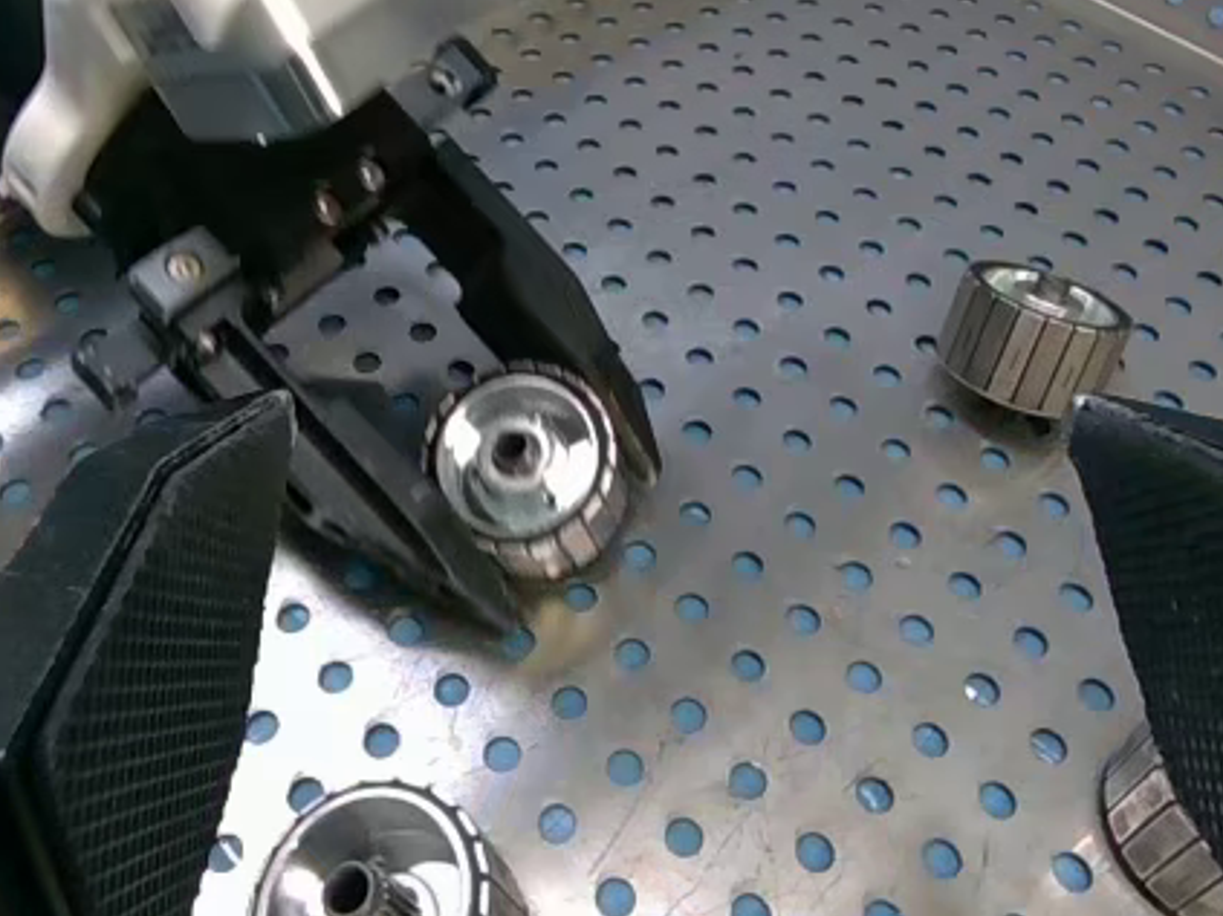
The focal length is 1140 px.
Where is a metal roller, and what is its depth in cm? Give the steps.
Location: (1030, 339)
Edge pixels: (953, 309), (1111, 373)
Apparent size = √((1111 − 953)² + (373 − 309)²) = 170 px
Physical size ≈ 3.5 cm
Distance = focal length × physical size ÷ apparent size = 1140 × 3.5 ÷ 170 = 23.5 cm
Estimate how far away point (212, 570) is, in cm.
8.1
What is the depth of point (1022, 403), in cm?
23.7
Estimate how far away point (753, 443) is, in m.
0.24
